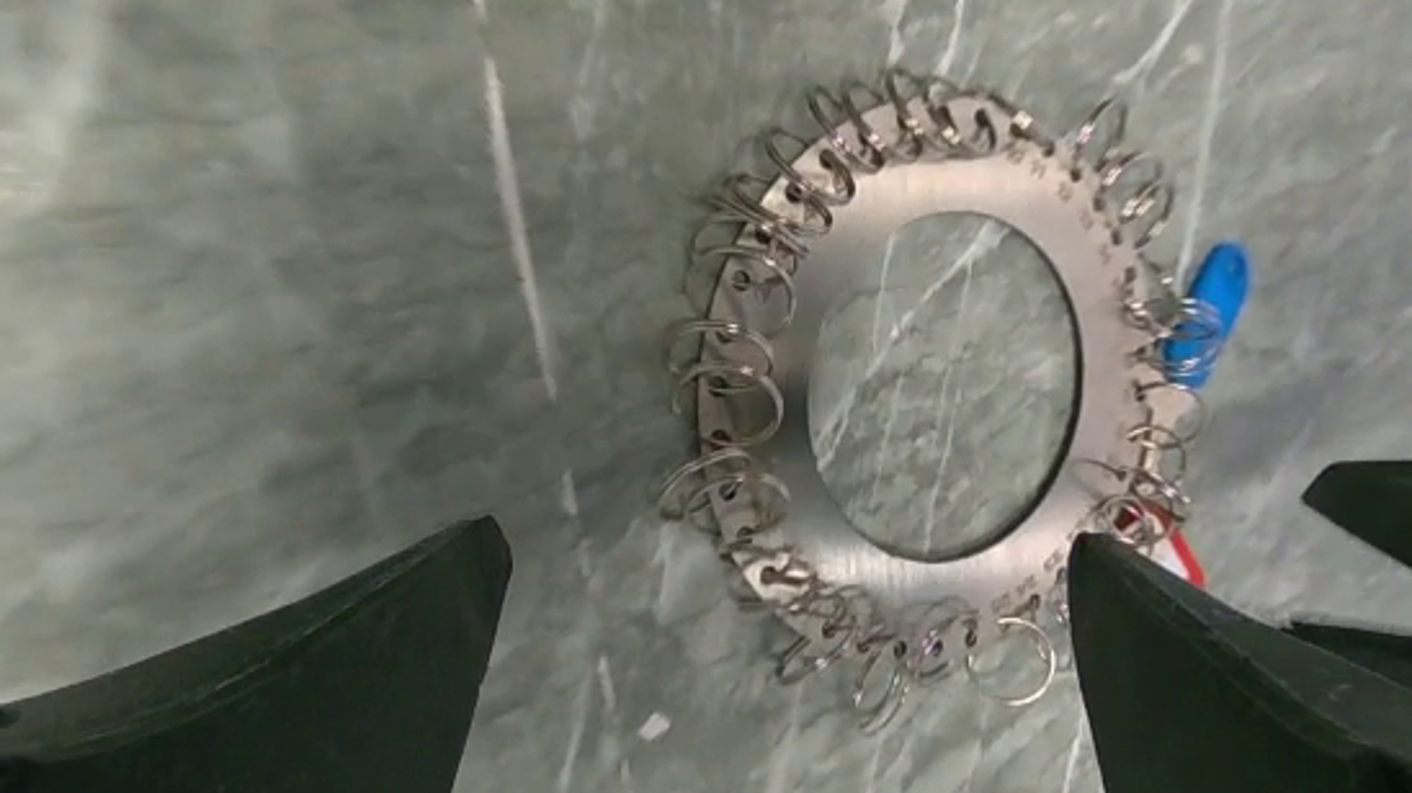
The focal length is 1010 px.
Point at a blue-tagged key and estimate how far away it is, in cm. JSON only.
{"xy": [1217, 292], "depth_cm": 30.0}
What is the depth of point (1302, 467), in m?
0.343
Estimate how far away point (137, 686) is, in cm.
8.4
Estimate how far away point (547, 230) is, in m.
0.191
